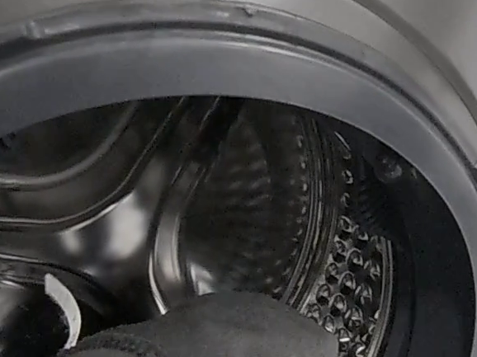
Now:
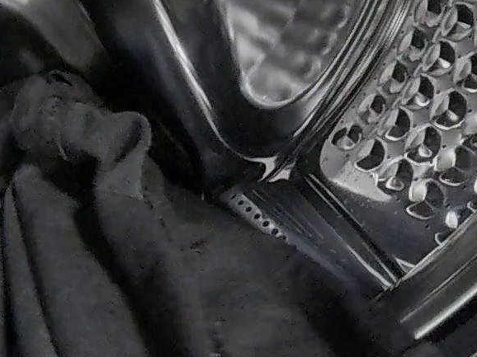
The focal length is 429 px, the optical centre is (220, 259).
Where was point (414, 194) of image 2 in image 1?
out of view
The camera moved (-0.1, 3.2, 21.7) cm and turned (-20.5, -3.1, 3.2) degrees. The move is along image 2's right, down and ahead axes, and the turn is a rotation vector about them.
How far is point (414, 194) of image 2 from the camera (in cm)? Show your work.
Match in image 1: out of view, so can't triangulate
Depth: about 26.3 cm
